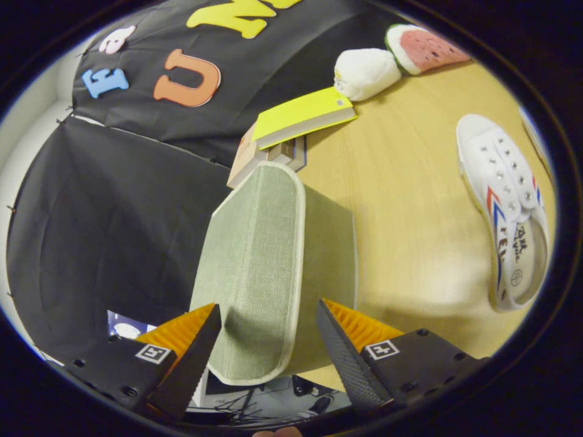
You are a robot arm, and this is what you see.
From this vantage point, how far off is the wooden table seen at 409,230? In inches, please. 8.1 in
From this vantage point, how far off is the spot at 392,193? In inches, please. 9.6 in
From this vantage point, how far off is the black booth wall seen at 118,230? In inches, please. 25.3 in
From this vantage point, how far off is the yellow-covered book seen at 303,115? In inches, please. 16.0 in
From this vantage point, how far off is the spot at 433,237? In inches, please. 6.9 in
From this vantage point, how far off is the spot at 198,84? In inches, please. 20.9 in
